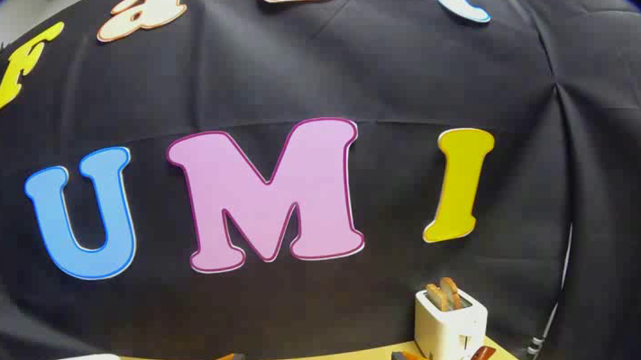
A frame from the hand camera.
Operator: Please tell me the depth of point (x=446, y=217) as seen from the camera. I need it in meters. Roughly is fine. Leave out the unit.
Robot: 0.63
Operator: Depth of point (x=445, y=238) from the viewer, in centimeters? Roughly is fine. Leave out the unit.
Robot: 64
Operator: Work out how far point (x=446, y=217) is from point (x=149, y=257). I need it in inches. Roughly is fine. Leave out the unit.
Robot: 26
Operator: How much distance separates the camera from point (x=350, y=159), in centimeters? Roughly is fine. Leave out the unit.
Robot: 56
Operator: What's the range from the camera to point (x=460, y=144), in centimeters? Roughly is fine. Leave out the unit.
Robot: 60
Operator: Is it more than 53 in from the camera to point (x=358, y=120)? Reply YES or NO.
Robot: NO
